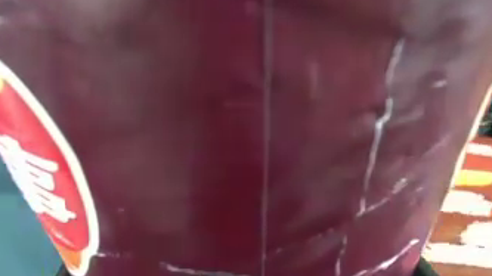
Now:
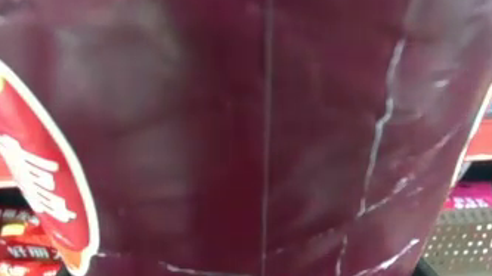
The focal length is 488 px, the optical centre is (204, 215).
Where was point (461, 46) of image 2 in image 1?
on the gripper
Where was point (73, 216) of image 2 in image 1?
on the gripper
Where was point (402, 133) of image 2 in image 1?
on the gripper
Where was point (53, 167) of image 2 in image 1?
on the gripper
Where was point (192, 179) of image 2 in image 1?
on the gripper
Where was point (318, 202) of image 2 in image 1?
on the gripper
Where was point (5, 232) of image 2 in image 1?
out of view
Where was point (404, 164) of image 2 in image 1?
on the gripper
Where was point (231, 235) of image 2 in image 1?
on the gripper
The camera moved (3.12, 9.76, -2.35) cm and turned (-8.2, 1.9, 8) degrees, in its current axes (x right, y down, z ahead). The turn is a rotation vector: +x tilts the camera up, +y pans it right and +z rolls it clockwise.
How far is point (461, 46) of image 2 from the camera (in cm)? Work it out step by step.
Match in image 1: it moves with the camera, so can't triangulate
Depth by eye ≈ 4.2 cm
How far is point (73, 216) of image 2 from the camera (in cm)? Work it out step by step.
Match in image 1: it moves with the camera, so can't triangulate
Depth by eye ≈ 5.6 cm
